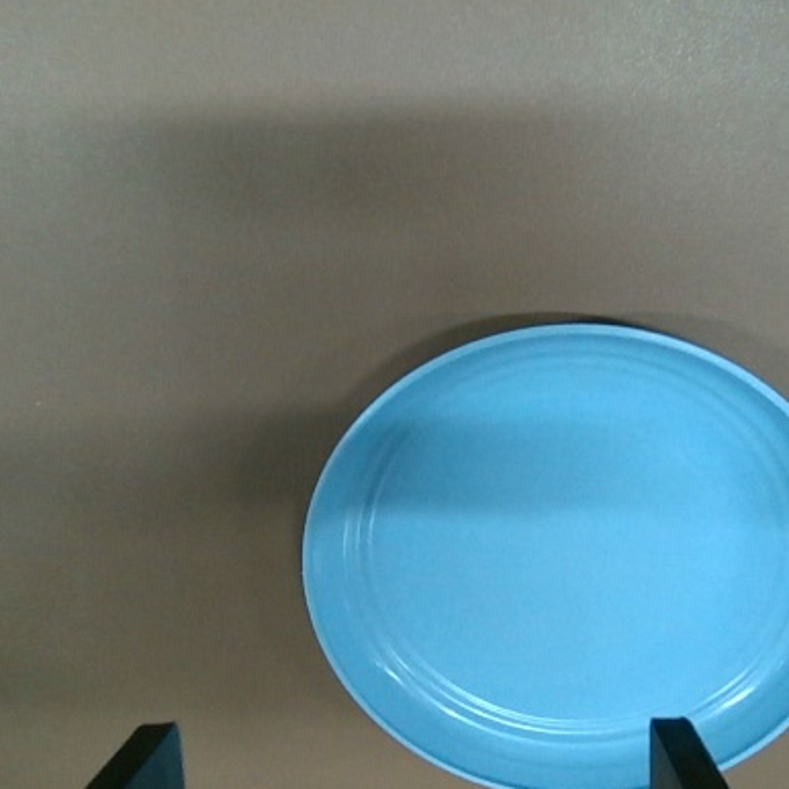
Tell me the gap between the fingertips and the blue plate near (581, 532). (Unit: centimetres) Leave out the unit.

14.1

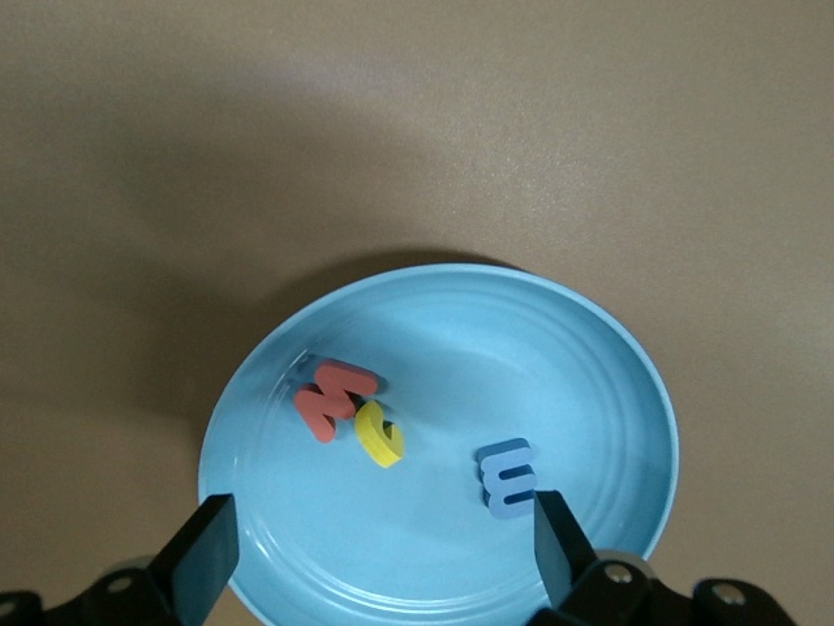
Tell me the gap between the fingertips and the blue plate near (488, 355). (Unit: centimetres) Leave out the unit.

7.3

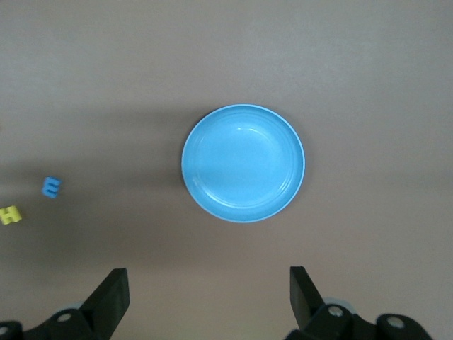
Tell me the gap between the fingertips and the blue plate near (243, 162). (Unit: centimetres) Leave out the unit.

30.2

